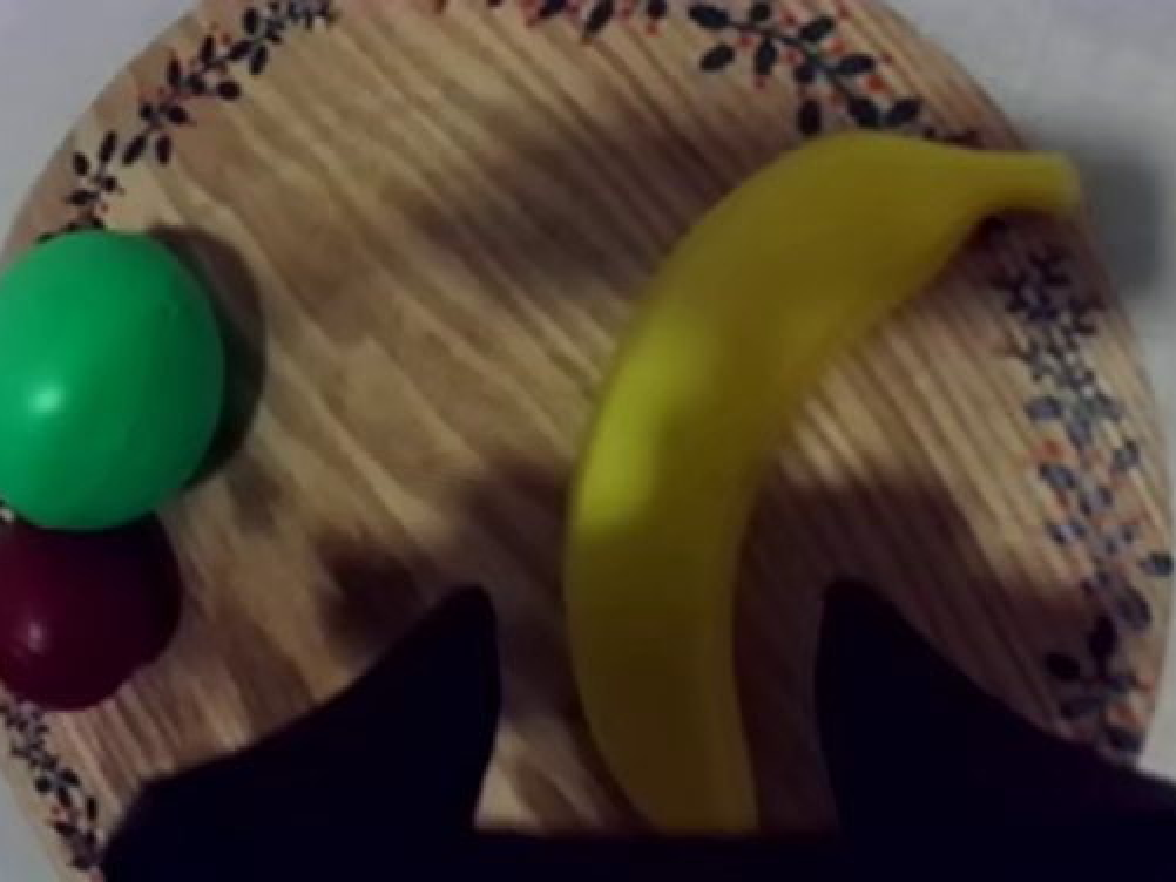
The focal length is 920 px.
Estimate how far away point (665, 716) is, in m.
0.152
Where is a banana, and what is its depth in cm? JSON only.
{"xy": [752, 353], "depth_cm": 14.5}
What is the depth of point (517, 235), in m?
0.182
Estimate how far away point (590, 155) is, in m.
0.178
